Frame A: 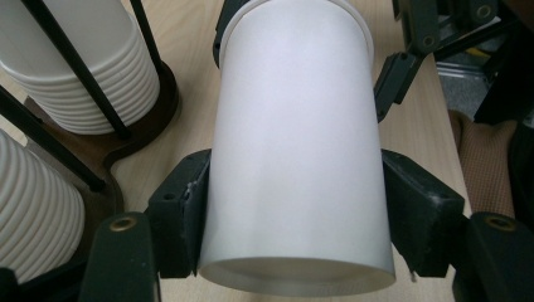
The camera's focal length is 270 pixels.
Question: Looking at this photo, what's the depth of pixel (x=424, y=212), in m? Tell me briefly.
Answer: Close to 0.067m.

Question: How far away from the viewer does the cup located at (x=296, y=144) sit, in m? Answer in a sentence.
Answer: I'd say 0.068m.

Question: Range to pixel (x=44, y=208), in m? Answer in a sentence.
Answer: It's 0.123m away.

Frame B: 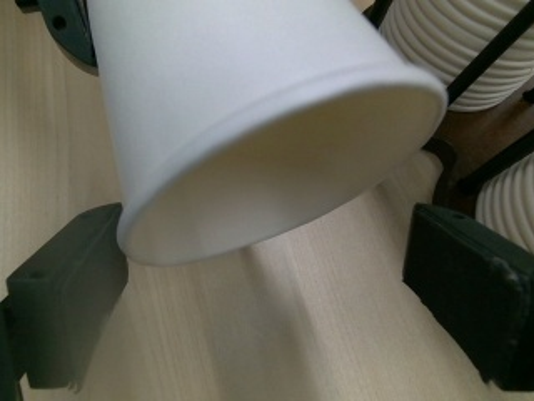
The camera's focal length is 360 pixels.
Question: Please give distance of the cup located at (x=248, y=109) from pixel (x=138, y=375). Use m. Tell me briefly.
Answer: Roughly 0.118m in a straight line.

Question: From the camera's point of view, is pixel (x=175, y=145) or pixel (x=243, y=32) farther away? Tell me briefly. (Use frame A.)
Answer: Farther: pixel (x=175, y=145)

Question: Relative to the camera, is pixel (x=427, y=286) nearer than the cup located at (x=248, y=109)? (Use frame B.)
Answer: nope

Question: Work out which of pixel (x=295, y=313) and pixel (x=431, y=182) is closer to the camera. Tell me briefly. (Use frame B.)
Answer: Looks like pixel (x=295, y=313).

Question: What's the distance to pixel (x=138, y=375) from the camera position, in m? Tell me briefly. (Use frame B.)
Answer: Around 0.127m.

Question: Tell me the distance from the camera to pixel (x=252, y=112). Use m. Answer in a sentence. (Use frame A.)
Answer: Pixel (x=252, y=112) sits about 0.075m away.

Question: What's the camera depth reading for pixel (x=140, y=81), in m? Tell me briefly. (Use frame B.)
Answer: Estimated at 0.060m.

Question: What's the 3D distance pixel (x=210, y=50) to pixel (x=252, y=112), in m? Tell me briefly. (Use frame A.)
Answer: About 0.203m, straight-line.

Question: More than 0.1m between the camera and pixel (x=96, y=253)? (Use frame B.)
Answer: nope

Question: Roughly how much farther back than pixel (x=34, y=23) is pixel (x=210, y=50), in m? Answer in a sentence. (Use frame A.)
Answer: The gap is 0.132m.

